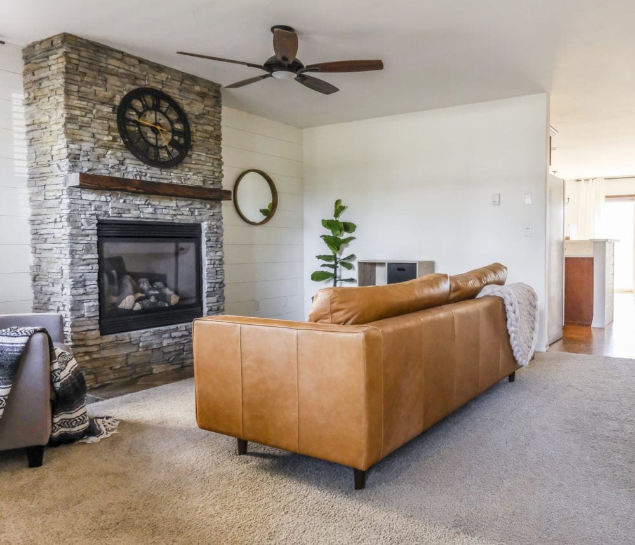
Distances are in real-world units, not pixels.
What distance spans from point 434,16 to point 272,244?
127 inches

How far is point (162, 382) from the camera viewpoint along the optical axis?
3775 mm

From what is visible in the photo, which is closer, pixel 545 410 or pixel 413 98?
pixel 545 410

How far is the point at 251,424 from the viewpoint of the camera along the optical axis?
2.22 meters

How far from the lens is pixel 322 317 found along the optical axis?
2158 millimetres

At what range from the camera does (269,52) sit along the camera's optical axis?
12.4 feet

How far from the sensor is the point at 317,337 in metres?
1.98

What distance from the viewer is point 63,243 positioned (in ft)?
11.4

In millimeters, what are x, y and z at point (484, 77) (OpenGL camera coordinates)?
(1409, 1648, -4289)

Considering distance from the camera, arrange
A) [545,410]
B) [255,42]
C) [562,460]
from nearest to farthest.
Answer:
[562,460]
[545,410]
[255,42]

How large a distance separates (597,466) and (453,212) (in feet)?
11.0

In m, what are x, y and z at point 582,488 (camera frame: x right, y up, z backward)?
(1.06, -0.86, -2.02)

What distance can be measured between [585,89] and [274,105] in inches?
114

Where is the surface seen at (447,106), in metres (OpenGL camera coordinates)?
(1.33, 1.70, -5.19)

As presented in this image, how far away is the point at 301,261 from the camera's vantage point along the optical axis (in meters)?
6.30

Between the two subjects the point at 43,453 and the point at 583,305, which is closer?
the point at 43,453

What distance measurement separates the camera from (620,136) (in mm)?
6516

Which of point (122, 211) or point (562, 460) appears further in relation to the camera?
point (122, 211)

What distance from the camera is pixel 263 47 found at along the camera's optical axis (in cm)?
369

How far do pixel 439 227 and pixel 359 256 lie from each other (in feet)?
3.36

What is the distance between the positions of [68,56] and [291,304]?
3.58 m

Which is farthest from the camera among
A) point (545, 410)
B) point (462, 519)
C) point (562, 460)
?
point (545, 410)

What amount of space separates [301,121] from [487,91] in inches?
83.6
